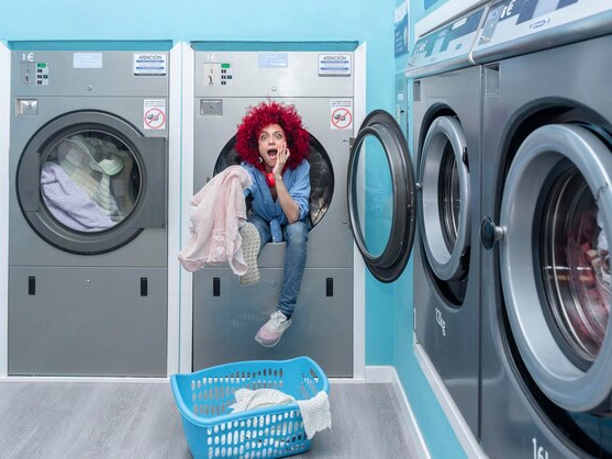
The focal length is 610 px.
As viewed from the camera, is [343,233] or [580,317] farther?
[343,233]

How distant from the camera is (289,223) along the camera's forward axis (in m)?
2.85

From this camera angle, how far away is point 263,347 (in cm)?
294

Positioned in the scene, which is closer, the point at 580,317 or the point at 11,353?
the point at 580,317

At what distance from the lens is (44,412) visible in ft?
8.50

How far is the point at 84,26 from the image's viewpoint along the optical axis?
9.54ft

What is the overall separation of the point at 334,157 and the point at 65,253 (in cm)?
137

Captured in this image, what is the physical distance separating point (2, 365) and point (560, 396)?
9.11ft

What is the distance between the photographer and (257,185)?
2792 millimetres

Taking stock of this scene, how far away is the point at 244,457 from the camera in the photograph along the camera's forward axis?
2.19 m

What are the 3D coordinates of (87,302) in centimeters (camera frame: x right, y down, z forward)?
(-106, 35, 294)

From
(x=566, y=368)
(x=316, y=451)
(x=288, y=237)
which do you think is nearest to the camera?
(x=566, y=368)

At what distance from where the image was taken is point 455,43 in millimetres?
1616

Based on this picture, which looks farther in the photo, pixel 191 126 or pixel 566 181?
pixel 191 126

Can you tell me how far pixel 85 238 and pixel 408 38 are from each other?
1.73 m

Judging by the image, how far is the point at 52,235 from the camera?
9.47 ft

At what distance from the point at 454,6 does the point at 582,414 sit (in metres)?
1.21

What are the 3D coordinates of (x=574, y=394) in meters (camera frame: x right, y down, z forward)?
(0.39, 0.24, 0.89)

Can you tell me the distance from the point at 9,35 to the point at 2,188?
28.6 inches

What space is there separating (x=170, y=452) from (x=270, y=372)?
0.68 metres

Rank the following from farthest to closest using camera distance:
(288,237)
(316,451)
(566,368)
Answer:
(288,237) > (316,451) > (566,368)

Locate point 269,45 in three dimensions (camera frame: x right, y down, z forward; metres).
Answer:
(-0.17, -0.88, 2.92)

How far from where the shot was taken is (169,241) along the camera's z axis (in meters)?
2.93
